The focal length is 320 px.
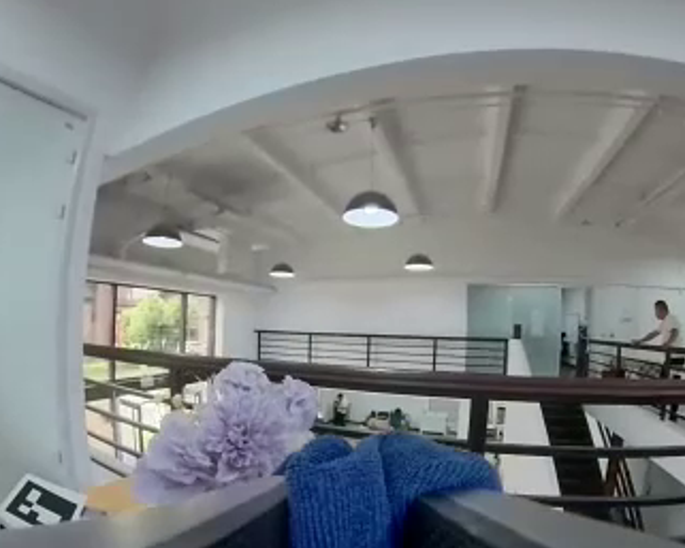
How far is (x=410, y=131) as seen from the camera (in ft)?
13.20

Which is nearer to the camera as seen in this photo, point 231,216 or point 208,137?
point 208,137

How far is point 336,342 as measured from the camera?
703.7 cm

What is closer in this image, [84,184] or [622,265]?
[84,184]

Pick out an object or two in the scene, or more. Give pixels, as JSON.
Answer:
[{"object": "lilac blooms", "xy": [222, 427]}]

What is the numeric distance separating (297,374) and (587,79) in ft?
5.49

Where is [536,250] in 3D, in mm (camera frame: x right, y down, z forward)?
(3898, -553, 5919)

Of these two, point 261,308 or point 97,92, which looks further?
point 261,308

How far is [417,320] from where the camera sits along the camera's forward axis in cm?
647.7

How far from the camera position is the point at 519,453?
2.823ft

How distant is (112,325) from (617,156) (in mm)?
8690

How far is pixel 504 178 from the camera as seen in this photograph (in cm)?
483.4

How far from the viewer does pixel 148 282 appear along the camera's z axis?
206.42 inches

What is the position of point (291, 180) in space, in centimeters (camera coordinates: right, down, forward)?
(-76.4, -141.1, 478.1)

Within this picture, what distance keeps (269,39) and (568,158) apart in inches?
173.73

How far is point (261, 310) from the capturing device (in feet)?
25.43

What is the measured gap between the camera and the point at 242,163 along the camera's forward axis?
14.689ft

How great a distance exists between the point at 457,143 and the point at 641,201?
140.07 inches
